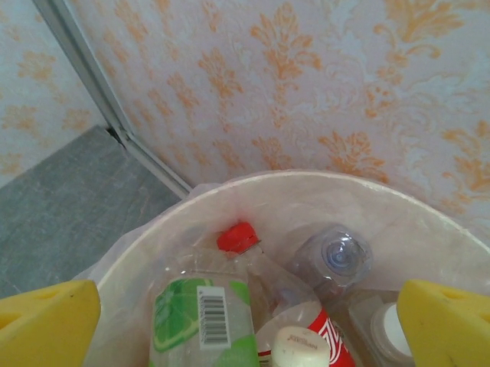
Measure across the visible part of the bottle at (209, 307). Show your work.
Actual span ~ 5.9 cm
Endpoints: (152, 307), (249, 307)
Span in the image = 249 - 152 = 97 px
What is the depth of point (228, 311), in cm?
17.2
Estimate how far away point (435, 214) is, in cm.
18.0
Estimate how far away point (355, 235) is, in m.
0.236
